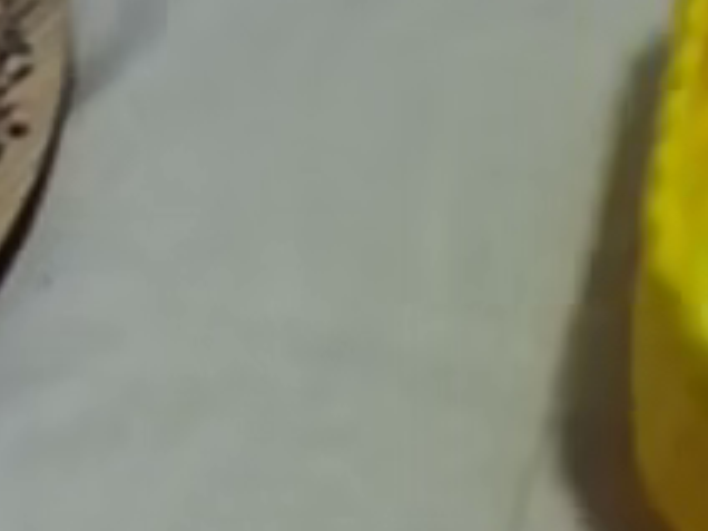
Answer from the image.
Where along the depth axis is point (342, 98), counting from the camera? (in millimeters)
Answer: 391 millimeters
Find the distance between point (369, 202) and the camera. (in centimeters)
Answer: 36.9 centimeters
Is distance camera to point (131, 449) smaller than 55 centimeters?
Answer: yes
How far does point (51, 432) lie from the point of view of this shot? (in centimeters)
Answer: 32.1 centimeters
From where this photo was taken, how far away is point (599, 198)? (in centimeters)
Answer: 37.6 centimeters
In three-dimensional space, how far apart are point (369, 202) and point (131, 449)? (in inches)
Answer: 3.9 inches
